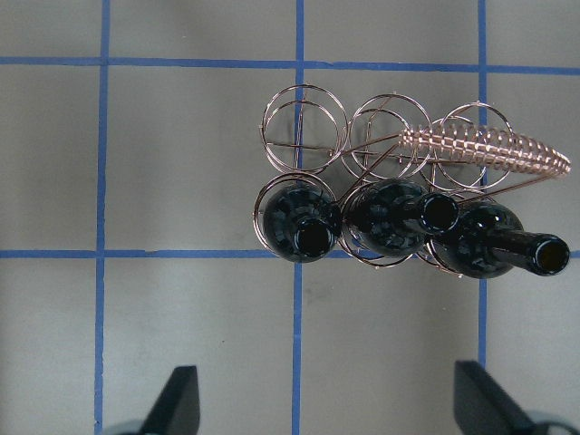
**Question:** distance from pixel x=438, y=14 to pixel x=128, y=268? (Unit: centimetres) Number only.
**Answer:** 50.5

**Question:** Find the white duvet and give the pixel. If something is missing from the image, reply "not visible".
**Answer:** not visible

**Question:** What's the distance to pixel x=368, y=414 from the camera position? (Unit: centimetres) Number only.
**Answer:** 52.8

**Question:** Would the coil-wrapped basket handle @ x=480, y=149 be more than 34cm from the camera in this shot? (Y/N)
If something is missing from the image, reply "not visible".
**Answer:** N.

